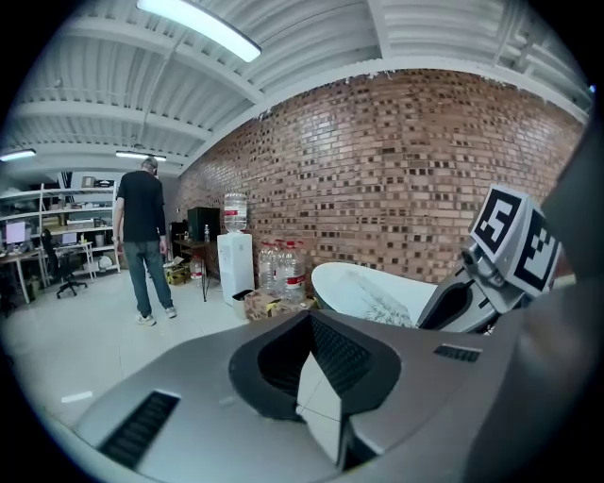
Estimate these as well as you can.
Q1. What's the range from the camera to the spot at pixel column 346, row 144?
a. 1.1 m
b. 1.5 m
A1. a

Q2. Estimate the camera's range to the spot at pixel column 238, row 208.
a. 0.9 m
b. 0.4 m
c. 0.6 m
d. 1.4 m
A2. d

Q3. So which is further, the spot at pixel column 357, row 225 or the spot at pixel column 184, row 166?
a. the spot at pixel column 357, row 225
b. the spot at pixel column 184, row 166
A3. b

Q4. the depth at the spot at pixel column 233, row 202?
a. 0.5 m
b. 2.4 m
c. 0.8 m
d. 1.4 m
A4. d

